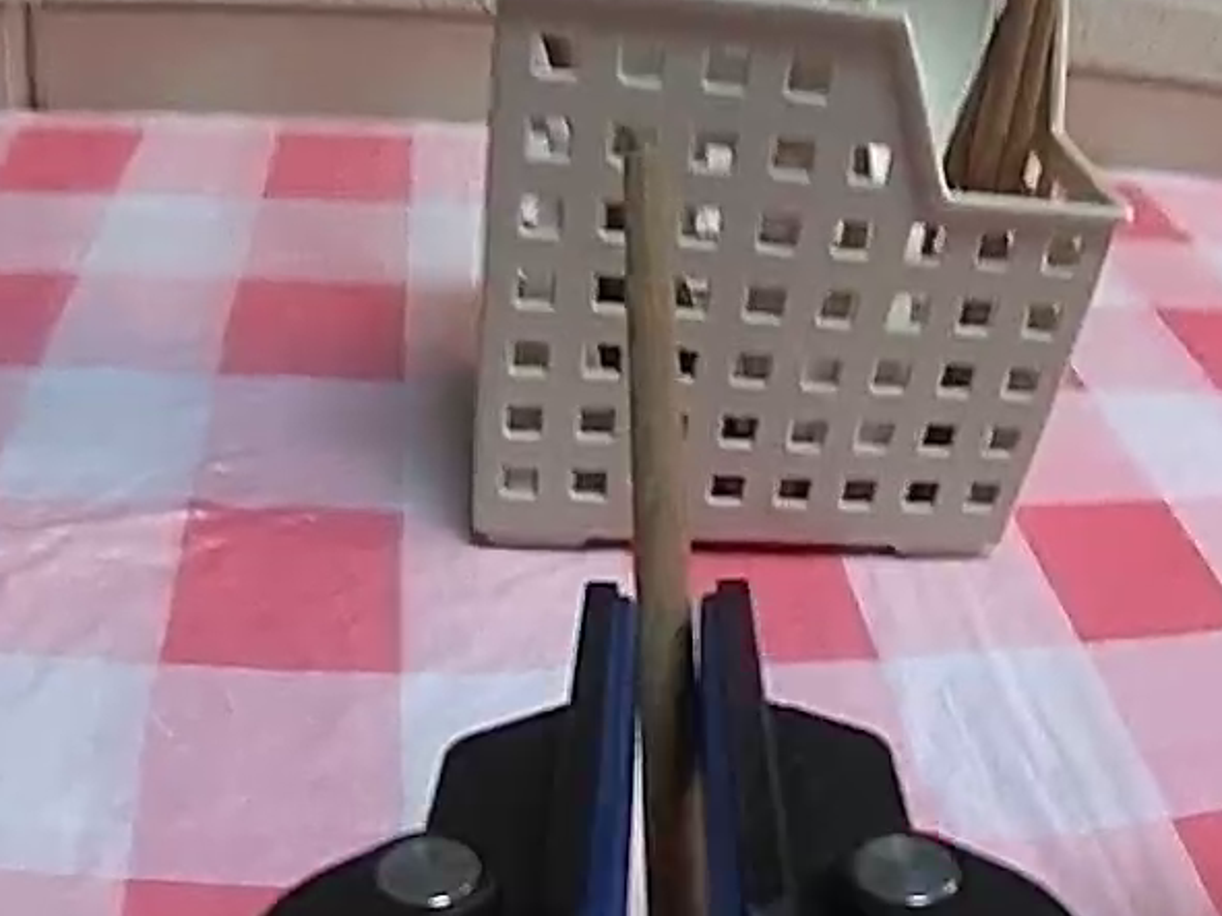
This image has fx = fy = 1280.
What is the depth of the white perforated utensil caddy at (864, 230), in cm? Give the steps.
Actual size ≈ 14.0 cm
Endpoints: (485, 215), (1109, 241)
Size in pixels = √((1109 − 485)² + (241 − 215)²) = 625 px
Depth = focal length × actual size / size in pixels = 1280 × 14.0 / 625 = 28.7 cm
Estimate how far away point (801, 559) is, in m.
0.326
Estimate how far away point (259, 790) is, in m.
0.240
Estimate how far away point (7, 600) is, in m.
0.269
